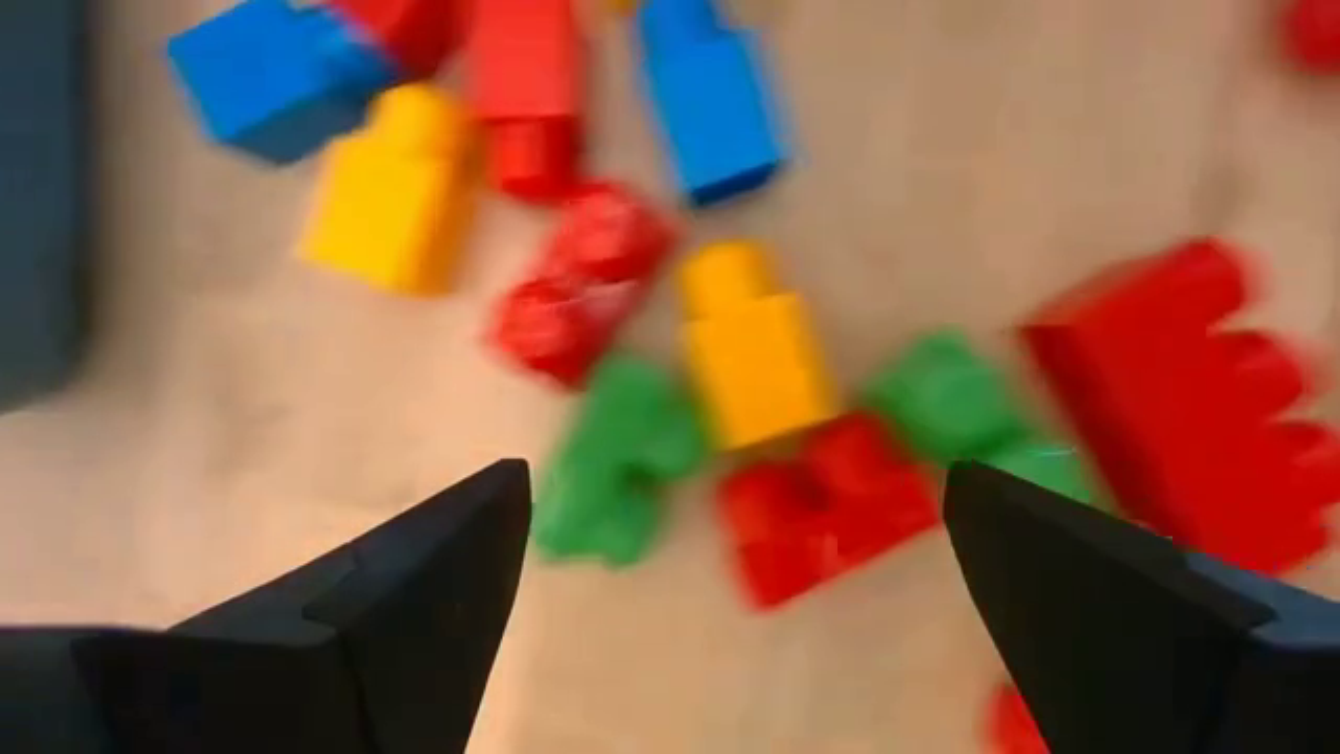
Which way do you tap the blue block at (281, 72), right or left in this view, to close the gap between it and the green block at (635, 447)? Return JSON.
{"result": "right"}
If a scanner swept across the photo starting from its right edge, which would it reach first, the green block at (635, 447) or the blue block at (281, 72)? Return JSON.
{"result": "the green block"}
